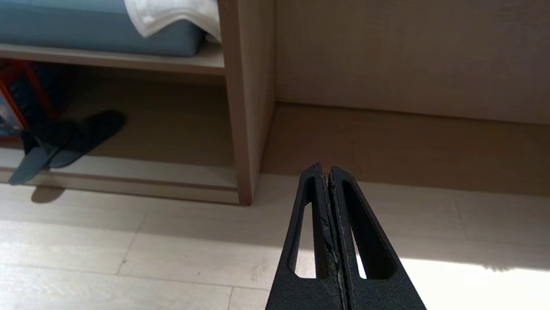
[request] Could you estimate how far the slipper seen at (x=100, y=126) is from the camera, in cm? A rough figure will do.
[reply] The camera is 106 cm from the slipper seen at (x=100, y=126).
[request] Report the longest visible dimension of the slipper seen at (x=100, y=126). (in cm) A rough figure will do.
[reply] My estimate is 26 cm.
